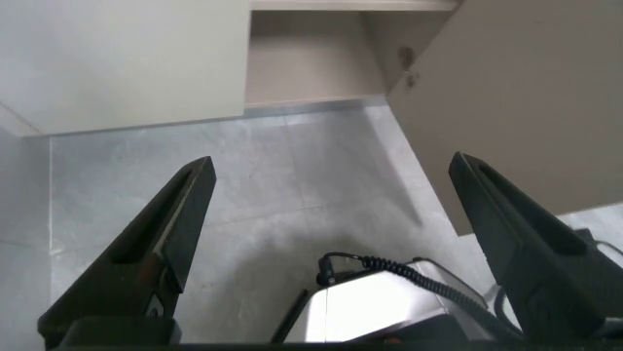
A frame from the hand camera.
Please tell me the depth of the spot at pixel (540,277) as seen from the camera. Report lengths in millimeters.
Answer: 79 mm.
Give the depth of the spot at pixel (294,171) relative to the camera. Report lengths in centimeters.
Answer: 81.7 cm.
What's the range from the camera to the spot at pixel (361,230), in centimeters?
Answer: 81.3 cm.
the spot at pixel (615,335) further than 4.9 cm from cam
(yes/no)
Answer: Yes.
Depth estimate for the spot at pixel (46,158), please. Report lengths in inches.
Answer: 26.2 in.
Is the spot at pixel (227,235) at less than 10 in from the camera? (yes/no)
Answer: No.
